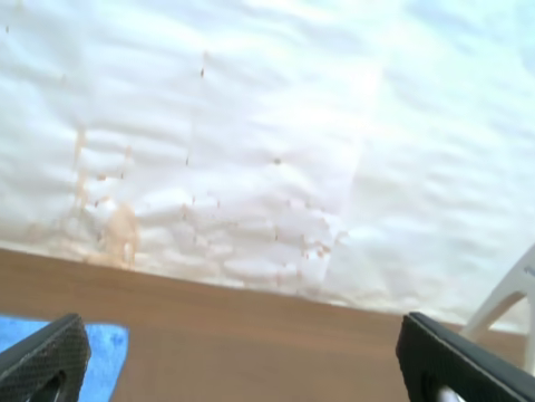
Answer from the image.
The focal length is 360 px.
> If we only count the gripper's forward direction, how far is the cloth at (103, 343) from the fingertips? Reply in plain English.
The fingertips would come level with the cloth at (103, 343) after a forward move of 24.5 centimetres.
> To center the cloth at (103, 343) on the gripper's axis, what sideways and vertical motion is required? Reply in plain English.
To line the gripper up with the cloth at (103, 343) in its own frame, it should move 18.2 centimetres to the left and 28.9 centimetres down.
